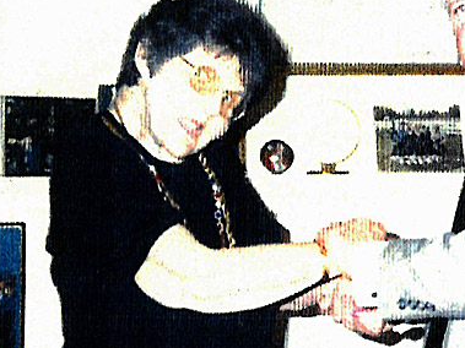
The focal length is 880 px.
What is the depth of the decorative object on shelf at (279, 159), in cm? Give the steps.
Opposite edges: (276, 139), (276, 174)
Real size ≈ 5.6 cm
Size in pixels = 174 − 139 = 35 px
Distance from the camera = focal length × real size / size in pixels = 880 × 5.6 / 35 = 140.8 cm
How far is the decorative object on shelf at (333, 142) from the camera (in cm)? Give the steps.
Opposite edges: (333, 100), (333, 175)
Real size ≈ 11.8 cm
Size in pixels = 175 − 100 = 75 px
Distance from the camera = focal length × real size / size in pixels = 880 × 11.8 / 75 = 138.5 cm
